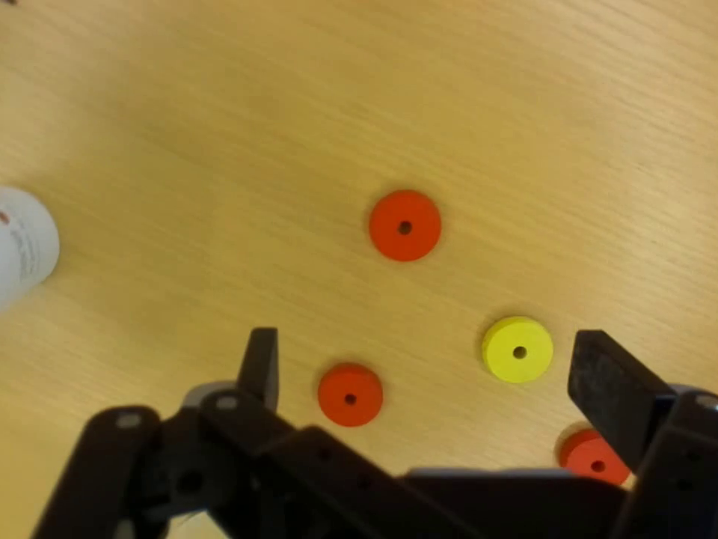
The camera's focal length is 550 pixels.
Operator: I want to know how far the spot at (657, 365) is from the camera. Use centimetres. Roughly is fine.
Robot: About 31cm
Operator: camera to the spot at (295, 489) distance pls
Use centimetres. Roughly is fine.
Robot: About 9cm
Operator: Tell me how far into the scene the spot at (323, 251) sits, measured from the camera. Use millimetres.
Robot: About 303mm
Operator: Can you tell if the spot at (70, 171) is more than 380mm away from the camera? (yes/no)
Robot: No
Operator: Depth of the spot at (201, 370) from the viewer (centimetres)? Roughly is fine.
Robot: About 32cm
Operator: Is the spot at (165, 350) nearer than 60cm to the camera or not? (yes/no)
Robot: Yes
